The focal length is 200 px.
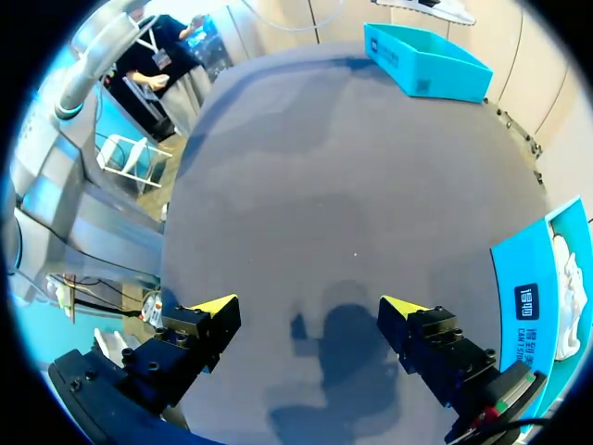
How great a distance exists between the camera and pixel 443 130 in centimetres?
32.3

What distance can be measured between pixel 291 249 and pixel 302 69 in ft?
2.005

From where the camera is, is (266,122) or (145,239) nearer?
(266,122)

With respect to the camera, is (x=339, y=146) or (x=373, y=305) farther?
(x=339, y=146)

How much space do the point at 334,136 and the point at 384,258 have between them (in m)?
0.251

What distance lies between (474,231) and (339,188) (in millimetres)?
253

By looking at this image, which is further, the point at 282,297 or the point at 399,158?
the point at 399,158

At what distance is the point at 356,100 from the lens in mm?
392

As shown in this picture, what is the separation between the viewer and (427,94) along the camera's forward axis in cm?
35.4

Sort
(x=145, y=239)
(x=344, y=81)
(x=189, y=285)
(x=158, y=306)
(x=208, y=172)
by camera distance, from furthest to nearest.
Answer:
(x=158, y=306), (x=145, y=239), (x=344, y=81), (x=208, y=172), (x=189, y=285)

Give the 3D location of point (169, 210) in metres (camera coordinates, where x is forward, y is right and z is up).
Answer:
(0.380, -0.339, 0.042)

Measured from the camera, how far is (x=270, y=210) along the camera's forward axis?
32.5 cm

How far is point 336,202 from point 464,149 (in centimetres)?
32.0

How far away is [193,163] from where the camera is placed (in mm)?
418

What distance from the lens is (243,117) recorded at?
444mm

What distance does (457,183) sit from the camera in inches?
11.00

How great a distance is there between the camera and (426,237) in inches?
10.31

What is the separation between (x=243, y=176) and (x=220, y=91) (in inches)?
20.21

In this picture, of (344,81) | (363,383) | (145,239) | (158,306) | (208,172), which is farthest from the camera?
(158,306)

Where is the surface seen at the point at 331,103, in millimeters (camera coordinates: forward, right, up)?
(400, 52, 301)

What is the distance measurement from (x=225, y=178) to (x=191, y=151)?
0.657 ft

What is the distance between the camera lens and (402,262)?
0.846 feet

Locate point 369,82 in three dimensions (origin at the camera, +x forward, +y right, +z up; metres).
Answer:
(0.417, 0.166, 0.406)
